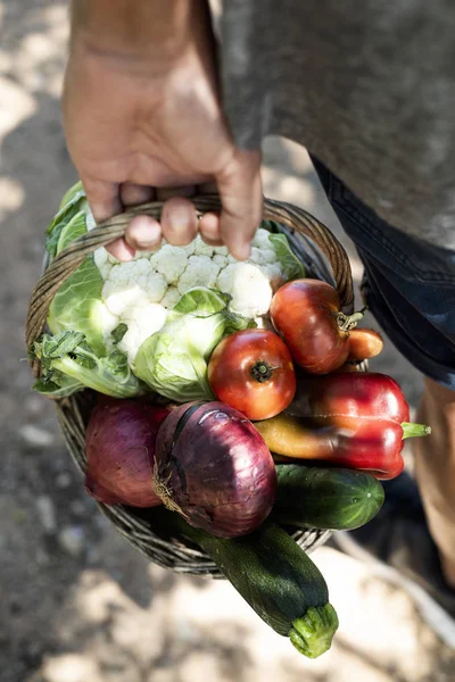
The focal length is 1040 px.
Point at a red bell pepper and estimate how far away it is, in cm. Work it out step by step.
Position in the image: (358, 419)
Edges: (299, 383), (402, 448)
Size in pixels = sqrt((402 - 299)^2 + (448 - 383)^2) = 122 px
Real size ≈ 9.4 cm
Distance = focal length * real size / size in pixels = 1040 * 9.4 / 122 = 80.1 cm
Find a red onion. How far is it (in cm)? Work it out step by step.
Position in the image: (214, 470)
Edges: (178, 408), (253, 530)
Size in pixels = sqrt((253 - 178)^2 + (530 - 408)^2) = 143 px
Real size ≈ 10.3 cm
Distance = focal length * real size / size in pixels = 1040 * 10.3 / 143 = 74.9 cm
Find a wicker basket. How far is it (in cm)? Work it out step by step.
Position in the image: (84, 400)
Edges: (115, 523), (269, 199)
Size in pixels = sqrt((269 - 115)^2 + (523 - 199)^2) = 359 px
Real size ≈ 28.8 cm
Distance = focal length * real size / size in pixels = 1040 * 28.8 / 359 = 83.4 cm
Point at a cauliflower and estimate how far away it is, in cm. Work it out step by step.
Position in the image: (151, 310)
Edges: (35, 342), (304, 274)
Size in pixels = sqrt((304 - 35)^2 + (342 - 274)^2) = 277 px
Real size ≈ 22.7 cm
Distance = focal length * real size / size in pixels = 1040 * 22.7 / 277 = 85.2 cm
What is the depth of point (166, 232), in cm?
68.7
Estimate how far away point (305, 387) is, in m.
0.838
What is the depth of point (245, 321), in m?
0.843
